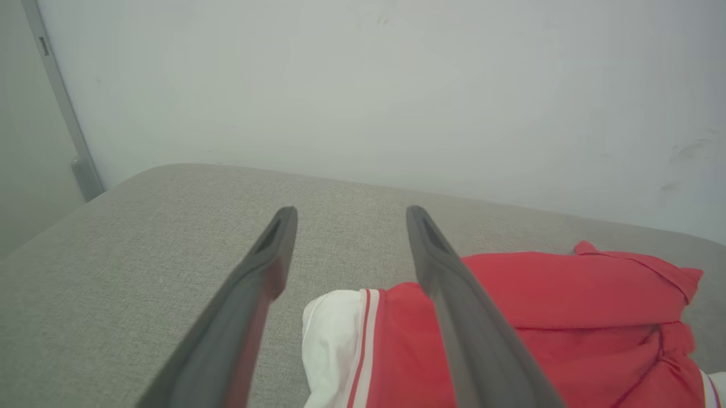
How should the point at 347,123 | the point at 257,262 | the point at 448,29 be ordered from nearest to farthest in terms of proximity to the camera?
the point at 257,262
the point at 448,29
the point at 347,123

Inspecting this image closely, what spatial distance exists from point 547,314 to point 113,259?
43.5 centimetres

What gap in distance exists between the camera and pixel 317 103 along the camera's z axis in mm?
595

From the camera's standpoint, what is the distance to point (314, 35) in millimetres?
531

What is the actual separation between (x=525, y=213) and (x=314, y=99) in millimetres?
464

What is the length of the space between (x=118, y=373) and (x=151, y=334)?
33 mm

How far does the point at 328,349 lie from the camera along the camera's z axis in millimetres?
210

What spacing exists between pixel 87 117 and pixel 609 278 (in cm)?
103.5

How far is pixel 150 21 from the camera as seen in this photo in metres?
0.533

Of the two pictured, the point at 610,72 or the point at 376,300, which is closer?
the point at 376,300

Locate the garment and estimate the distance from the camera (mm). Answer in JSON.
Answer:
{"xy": [539, 295], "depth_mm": 264}

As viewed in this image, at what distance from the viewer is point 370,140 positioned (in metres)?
0.629

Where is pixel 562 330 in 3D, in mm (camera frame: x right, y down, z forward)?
(185, 122, 243)

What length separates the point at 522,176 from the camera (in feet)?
2.124

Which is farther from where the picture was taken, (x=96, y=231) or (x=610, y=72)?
(x=610, y=72)

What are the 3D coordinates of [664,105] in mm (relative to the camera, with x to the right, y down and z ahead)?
(641, -193, 539)

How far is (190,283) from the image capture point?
0.870ft

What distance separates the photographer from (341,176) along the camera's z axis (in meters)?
0.678
